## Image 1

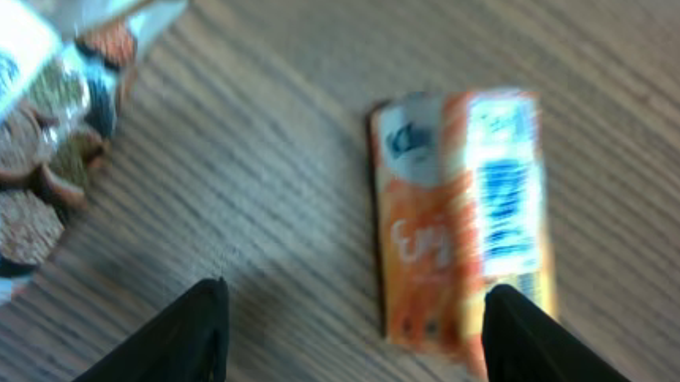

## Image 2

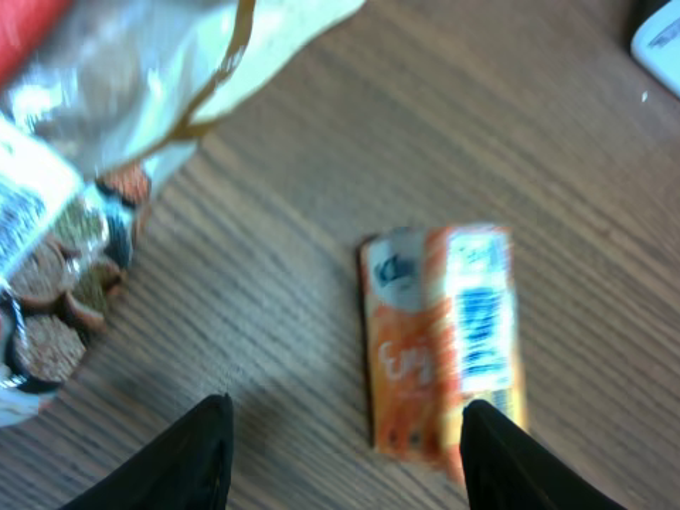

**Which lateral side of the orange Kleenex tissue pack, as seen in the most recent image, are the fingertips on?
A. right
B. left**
B. left

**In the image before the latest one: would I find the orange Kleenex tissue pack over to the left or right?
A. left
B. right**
B. right

